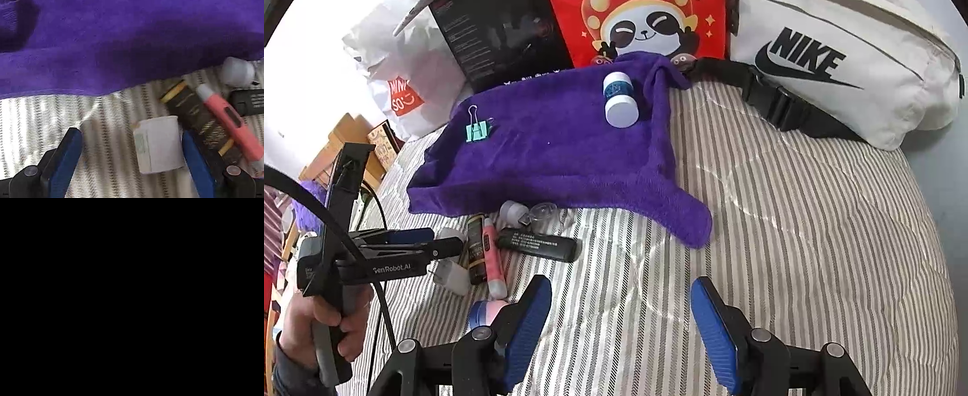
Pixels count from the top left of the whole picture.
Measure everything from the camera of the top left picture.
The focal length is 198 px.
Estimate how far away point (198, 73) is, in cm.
15.1
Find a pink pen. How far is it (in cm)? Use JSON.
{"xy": [232, 124], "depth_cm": 12.5}
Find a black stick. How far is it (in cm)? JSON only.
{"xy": [260, 101], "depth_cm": 13.8}
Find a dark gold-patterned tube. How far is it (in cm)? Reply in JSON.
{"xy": [203, 124], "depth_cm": 12.8}
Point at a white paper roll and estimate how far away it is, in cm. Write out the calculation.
Location: (159, 149)
Opposite edges: (135, 149), (181, 141)
Size in pixels = sqrt((181 - 135)^2 + (149 - 141)^2) = 47 px
True size: about 2.7 cm
Depth = focal length * true size / size in pixels = 198 * 2.7 / 47 = 11.4 cm
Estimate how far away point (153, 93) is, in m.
0.142
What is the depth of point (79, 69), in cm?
11.3
